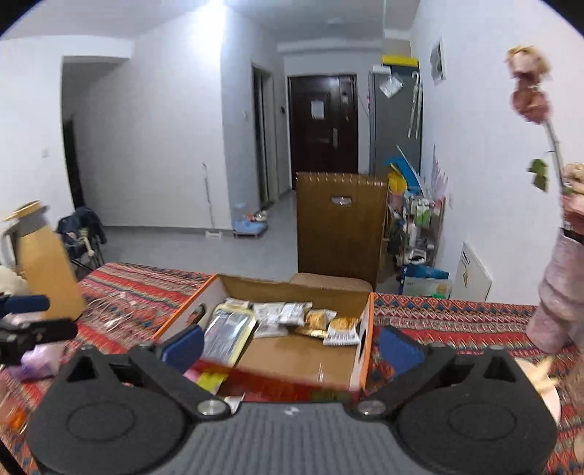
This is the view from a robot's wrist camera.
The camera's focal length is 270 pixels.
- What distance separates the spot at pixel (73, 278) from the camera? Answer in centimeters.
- About 53.6 centimeters.
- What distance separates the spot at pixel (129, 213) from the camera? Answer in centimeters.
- About 322.7 centimeters.
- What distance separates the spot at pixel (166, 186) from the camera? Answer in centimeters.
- About 288.1 centimeters.
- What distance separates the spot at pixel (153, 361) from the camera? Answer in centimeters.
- About 7.5 centimeters.
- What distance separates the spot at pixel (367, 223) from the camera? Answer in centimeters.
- About 109.5 centimeters.
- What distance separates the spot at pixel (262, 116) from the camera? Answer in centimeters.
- About 340.0 centimeters.
